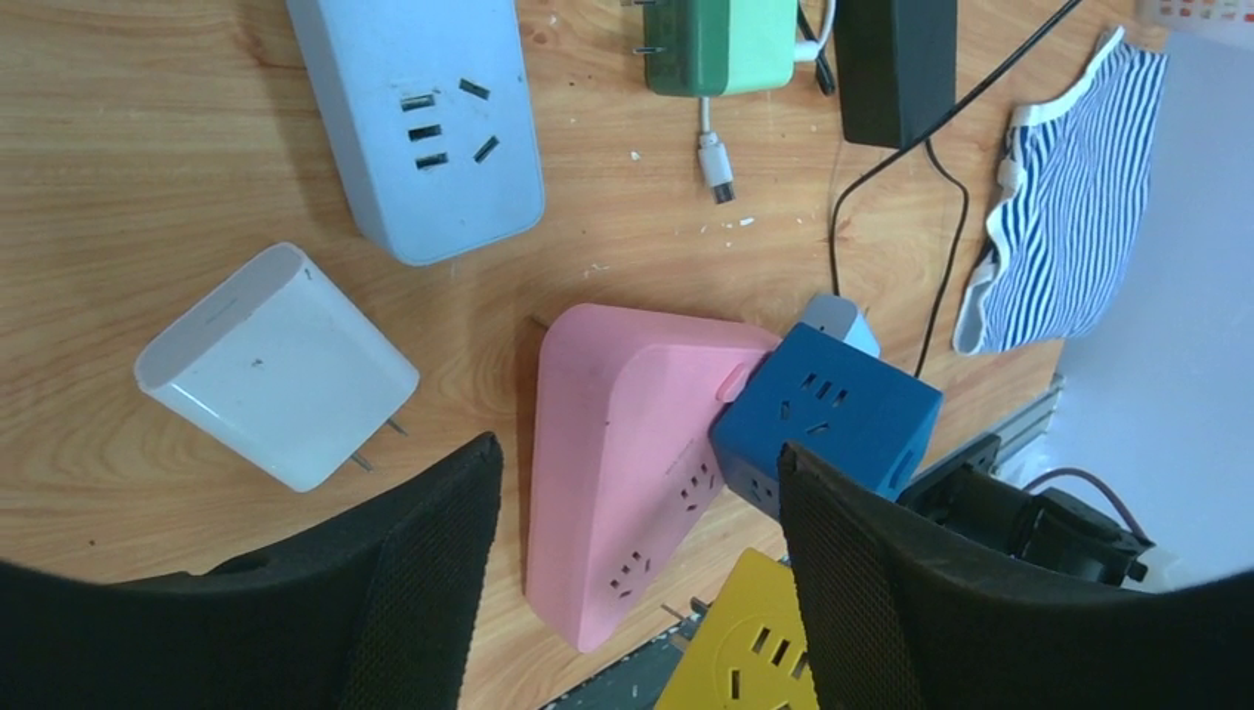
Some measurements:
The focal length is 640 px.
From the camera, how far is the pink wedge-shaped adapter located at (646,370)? 18.6 centimeters
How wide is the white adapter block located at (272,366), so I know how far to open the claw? 4.8 centimeters
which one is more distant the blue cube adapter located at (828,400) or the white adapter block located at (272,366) The blue cube adapter
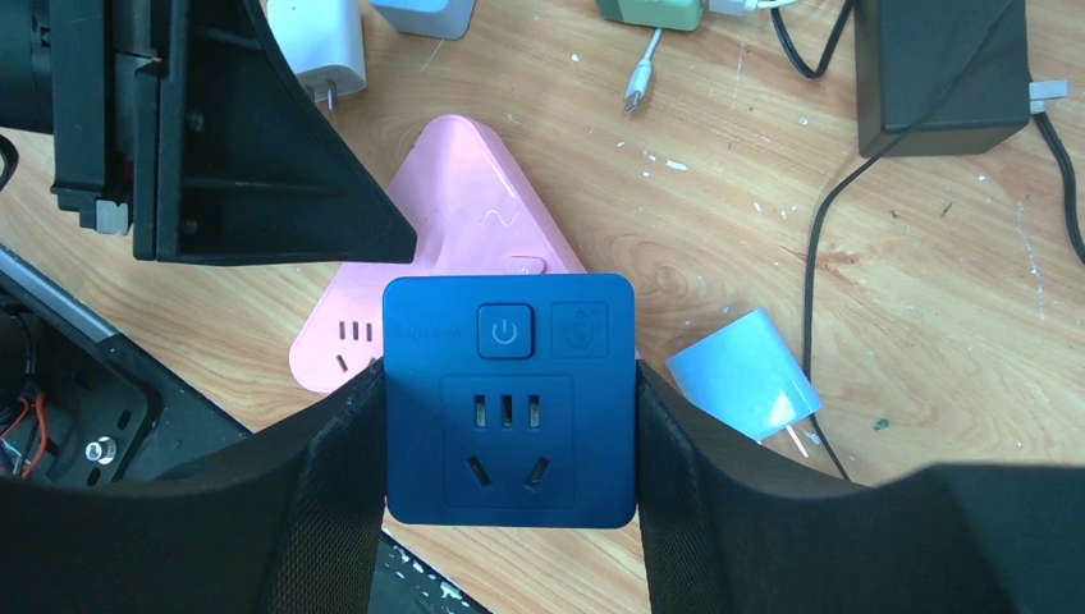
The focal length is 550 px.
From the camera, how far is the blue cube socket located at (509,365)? 12.5 centimeters
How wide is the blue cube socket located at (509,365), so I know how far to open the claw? 5.7 centimeters
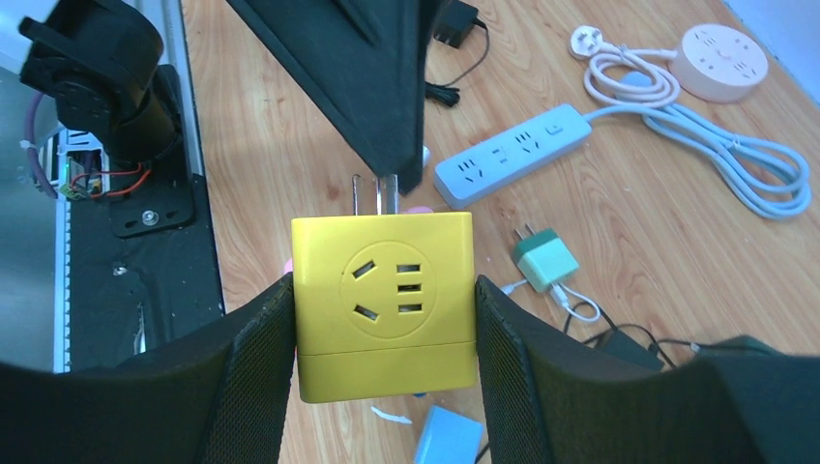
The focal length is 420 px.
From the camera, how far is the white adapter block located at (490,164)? 40.1 centimeters
